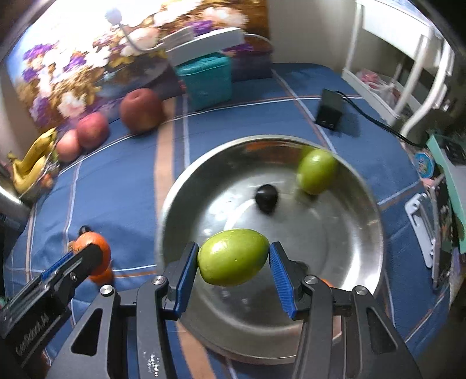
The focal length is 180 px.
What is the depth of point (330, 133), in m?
0.24
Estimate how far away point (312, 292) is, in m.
0.07
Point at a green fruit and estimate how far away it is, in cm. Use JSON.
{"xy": [232, 255], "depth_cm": 10.6}
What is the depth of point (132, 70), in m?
0.24
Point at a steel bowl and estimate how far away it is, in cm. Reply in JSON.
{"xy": [332, 232], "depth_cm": 17.8}
